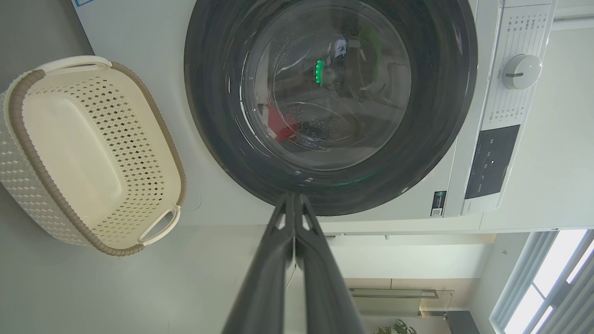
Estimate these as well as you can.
### What's the minimum gripper opening that fits around the white dial? In meters, please.
About 0.059m

### Find the distance between the white dial and the camera. In meters, please.
About 0.352m

### What depth does the camera see the black control panel at? In meters, please.
About 0.436m

